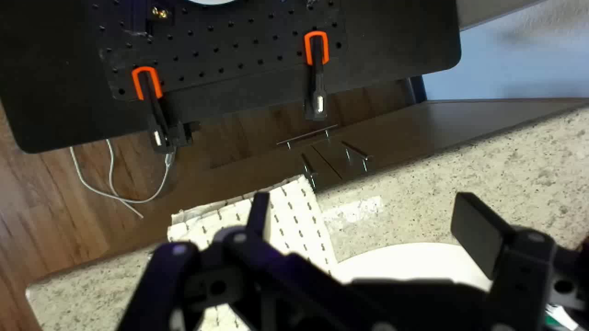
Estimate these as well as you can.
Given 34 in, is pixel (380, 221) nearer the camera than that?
Yes.

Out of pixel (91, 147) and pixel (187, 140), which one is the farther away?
Pixel (91, 147).

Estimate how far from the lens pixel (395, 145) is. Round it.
~23 in.

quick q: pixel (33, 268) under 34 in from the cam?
No.

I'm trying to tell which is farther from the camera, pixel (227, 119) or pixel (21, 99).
Pixel (227, 119).

